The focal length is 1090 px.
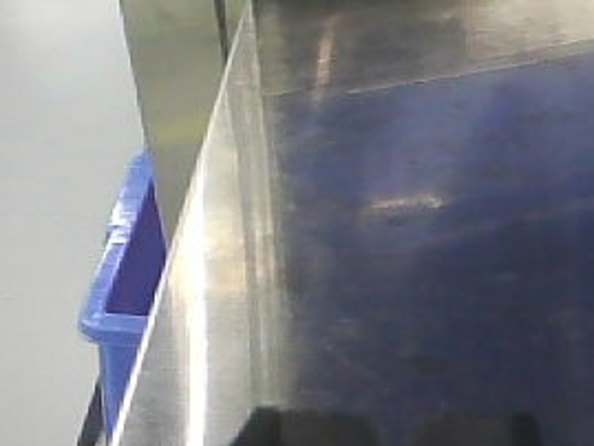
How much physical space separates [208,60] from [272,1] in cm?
9.7

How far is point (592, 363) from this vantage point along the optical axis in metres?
0.285

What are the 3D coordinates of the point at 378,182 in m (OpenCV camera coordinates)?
(0.028, -0.014, 0.376)

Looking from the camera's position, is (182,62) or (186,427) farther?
(182,62)

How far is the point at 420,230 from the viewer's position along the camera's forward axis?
13.65 inches

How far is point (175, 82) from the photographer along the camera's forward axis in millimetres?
593

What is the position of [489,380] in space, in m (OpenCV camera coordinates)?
(0.050, 0.041, 0.279)

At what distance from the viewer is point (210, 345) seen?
0.290 metres

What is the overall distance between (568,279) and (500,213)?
43 mm

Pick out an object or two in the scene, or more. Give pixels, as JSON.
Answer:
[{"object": "blue bin", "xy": [124, 285]}]

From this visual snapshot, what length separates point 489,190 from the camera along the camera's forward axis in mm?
369

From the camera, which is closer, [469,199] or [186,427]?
[186,427]

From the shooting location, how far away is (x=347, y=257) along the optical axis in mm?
333

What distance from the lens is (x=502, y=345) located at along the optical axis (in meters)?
0.293

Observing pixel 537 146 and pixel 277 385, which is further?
pixel 537 146

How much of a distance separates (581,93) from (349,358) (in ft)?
0.663

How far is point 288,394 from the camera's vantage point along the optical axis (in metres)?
0.279

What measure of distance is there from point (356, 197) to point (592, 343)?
0.104m
